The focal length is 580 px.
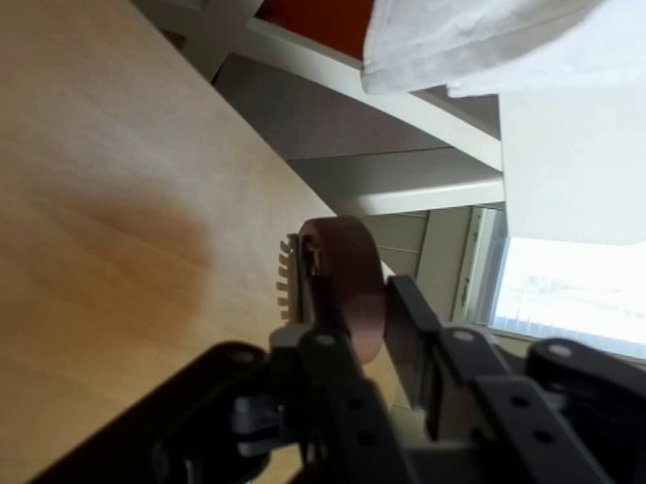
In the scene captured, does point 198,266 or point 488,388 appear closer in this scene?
point 488,388

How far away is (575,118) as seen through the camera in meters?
0.34

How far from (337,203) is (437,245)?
81.7 cm

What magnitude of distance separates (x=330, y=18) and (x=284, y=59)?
3.1 centimetres

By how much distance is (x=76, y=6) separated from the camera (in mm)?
141

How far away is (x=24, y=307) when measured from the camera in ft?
0.46

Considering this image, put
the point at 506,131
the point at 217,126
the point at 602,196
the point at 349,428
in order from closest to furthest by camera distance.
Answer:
the point at 349,428 < the point at 217,126 < the point at 506,131 < the point at 602,196

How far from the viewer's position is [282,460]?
0.32 m

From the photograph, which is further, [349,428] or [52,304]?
[52,304]

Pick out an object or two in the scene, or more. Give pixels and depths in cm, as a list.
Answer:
- light wooden table [63,287]: 15.2 cm

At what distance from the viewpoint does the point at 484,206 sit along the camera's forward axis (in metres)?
1.20

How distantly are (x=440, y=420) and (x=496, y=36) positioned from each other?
16.1 centimetres

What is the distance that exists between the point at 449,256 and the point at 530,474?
3.762 feet

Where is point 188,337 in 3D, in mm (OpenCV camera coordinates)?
(-50, 36, 213)

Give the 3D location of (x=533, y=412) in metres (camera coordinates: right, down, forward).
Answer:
(0.034, 0.028, 0.099)

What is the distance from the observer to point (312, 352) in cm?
12.3

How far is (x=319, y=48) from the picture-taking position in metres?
0.31

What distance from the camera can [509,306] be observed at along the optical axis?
1.19m
